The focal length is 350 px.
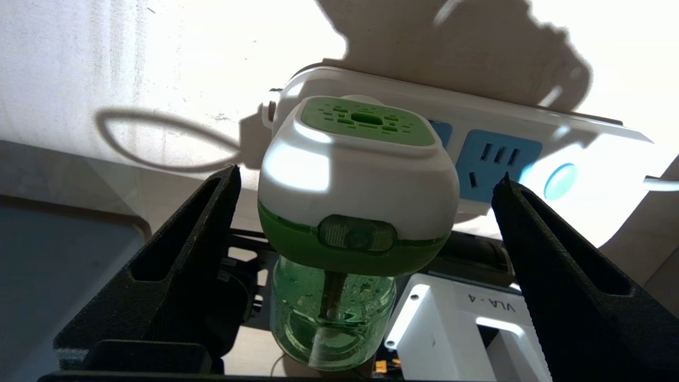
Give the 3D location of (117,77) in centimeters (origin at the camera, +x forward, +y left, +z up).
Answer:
(17.9, 11.7, 6.2)

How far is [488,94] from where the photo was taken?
0.568 ft

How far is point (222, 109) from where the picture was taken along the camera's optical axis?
0.185 metres

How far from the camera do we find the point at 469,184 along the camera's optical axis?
0.171 metres

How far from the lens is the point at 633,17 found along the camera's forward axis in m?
0.156

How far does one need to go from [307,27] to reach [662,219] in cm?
129.9

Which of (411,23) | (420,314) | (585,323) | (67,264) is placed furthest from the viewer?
(67,264)

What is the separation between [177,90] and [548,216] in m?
0.179

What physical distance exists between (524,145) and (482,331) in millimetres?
334

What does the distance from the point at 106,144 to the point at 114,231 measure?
1129 mm

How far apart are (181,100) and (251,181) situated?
5.9cm

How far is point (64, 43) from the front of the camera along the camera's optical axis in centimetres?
17.2

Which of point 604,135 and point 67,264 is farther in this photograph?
point 67,264

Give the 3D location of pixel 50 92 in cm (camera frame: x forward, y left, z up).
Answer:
(18.5, 15.7, 5.6)

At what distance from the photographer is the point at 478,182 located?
170mm

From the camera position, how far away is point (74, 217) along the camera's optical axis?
1137 mm

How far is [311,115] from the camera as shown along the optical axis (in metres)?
0.099

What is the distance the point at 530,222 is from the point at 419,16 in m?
0.106

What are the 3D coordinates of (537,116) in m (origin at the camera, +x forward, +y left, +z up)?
(0.162, -0.093, 0.038)

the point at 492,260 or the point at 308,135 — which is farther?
the point at 492,260

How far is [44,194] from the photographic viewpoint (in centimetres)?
116.7

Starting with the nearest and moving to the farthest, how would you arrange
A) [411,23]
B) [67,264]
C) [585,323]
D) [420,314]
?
1. [585,323]
2. [411,23]
3. [420,314]
4. [67,264]

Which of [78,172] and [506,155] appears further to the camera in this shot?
[78,172]
